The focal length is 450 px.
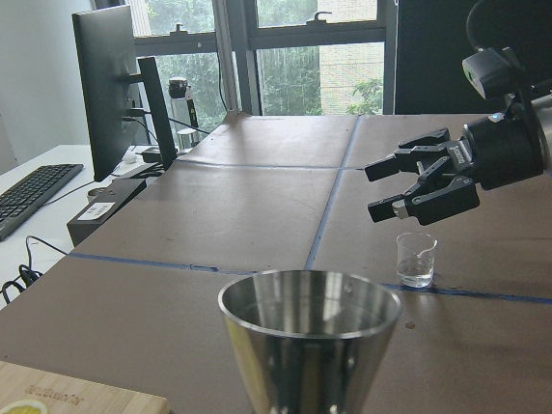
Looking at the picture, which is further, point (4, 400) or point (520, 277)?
point (520, 277)

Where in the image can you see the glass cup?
(415, 261)

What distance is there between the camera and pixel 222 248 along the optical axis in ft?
2.346

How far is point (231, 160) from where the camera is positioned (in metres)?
1.064

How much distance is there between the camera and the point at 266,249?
0.702 meters

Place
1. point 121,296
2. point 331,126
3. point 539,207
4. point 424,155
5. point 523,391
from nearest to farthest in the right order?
point 523,391 < point 424,155 < point 121,296 < point 539,207 < point 331,126

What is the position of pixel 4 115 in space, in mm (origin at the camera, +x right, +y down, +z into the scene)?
(-1248, -422, 2047)

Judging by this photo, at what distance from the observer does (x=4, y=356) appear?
20.92 inches

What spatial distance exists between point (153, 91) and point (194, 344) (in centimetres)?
75.2

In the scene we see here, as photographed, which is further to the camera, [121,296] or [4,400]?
[121,296]

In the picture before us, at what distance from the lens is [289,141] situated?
116.0 cm

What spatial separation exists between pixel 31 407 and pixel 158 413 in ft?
0.427

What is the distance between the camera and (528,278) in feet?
1.927

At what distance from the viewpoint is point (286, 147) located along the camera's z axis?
3.662ft

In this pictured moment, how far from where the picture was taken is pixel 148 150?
1.314 m

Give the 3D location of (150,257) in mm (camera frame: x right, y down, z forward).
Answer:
(-200, 80, 708)

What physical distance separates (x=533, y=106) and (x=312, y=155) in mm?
648

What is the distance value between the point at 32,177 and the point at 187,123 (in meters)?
0.482
